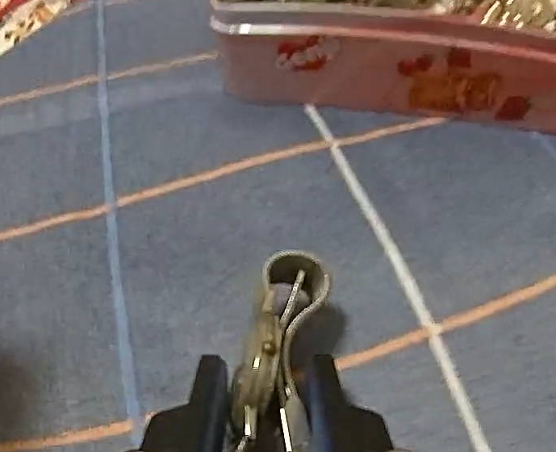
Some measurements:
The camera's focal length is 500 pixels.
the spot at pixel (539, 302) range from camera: 146 mm.
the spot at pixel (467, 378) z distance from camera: 133 mm.
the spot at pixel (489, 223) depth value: 168 mm.
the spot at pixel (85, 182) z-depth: 194 mm.
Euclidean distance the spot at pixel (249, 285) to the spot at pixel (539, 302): 97 mm.
